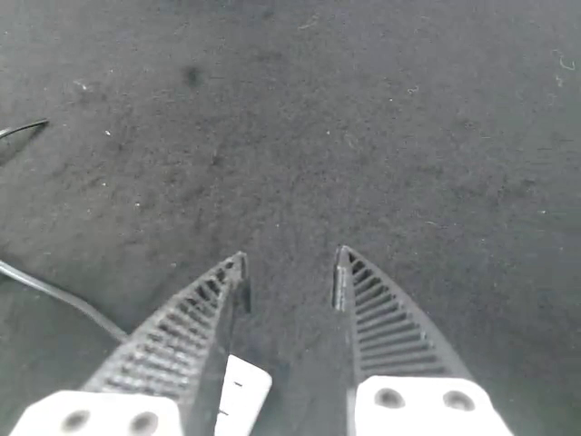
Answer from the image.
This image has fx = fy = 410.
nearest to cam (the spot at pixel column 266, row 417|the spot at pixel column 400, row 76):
The spot at pixel column 266, row 417
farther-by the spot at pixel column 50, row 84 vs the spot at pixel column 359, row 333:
0.197 meters
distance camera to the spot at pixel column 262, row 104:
0.265 meters
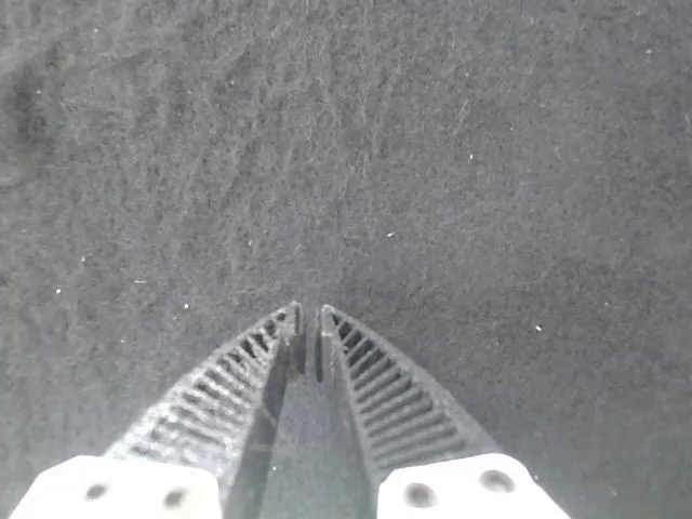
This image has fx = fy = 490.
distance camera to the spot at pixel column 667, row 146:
0.131 meters
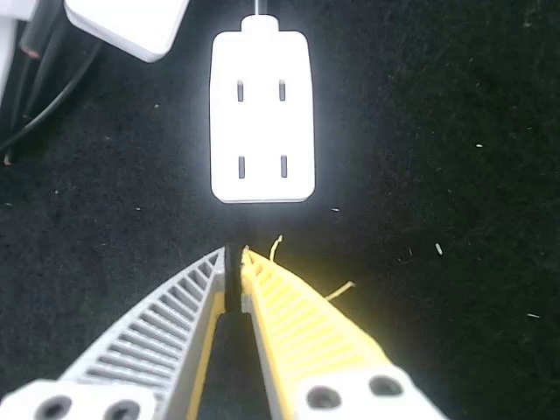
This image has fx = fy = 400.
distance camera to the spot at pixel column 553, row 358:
0.129 meters
